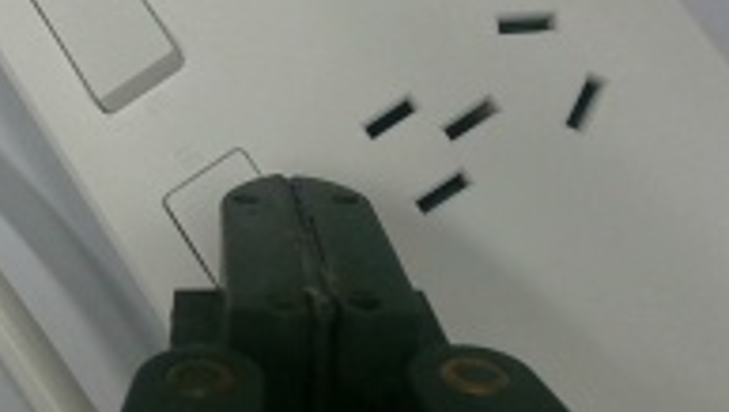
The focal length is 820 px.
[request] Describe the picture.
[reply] A dark, closed gripper hovers over a pale electrical outlet panel with dark slots and a raised rectangular switch at the upper left.
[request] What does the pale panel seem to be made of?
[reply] It seems to be made of smooth plastic.
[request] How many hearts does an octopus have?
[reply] An octopus has three hearts.
[request] From this vantage point, how far off is the spot at pixel 606,342?
[reply] About 0.117 metres
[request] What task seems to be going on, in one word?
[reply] Pressing
[request] Quick one: depth of the power strip located at 628,217?
[reply] About 0.119 metres
[request] In three-dimensional space, how far apart are the spot at pixel 606,342 and the power strip located at 628,217?
[reply] About 0.017 metres
